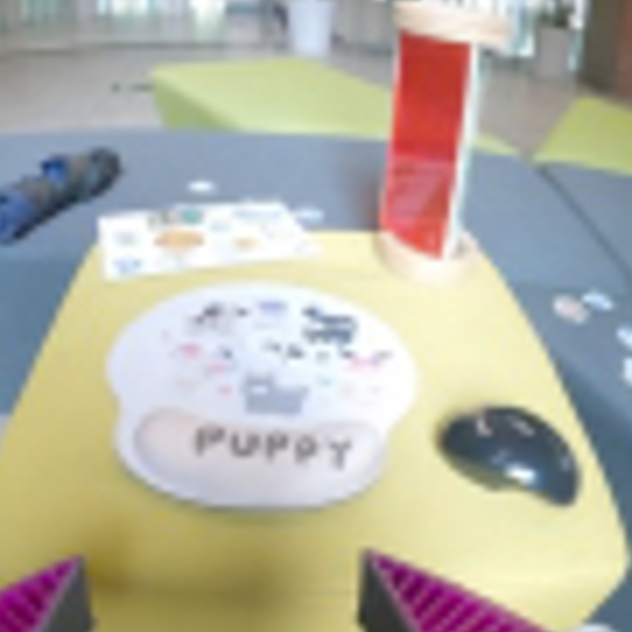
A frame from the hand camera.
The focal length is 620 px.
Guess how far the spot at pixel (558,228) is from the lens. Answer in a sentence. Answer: From where the picture was taken, the spot at pixel (558,228) is about 82.1 centimeters away.
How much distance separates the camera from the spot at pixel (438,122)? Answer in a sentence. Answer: The image puts the spot at pixel (438,122) at a depth of 50.6 centimeters.
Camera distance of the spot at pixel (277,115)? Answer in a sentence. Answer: The distance between the lens and the spot at pixel (277,115) is 113.7 centimeters.
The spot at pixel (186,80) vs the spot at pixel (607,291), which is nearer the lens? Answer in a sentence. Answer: Between the spot at pixel (186,80) and the spot at pixel (607,291), the lens is nearest to the spot at pixel (607,291).
